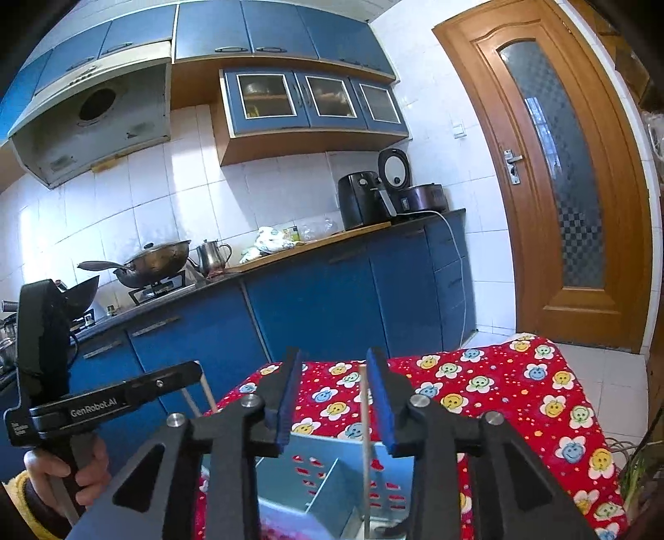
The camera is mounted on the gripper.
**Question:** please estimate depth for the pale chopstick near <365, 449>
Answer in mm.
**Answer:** 145 mm

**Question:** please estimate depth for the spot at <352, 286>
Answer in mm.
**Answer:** 909 mm

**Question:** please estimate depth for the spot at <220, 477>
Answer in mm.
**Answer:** 45 mm

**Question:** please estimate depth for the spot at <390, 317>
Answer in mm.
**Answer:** 1023 mm

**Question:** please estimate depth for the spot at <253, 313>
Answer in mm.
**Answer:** 724 mm

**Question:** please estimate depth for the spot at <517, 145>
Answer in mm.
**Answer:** 854 mm

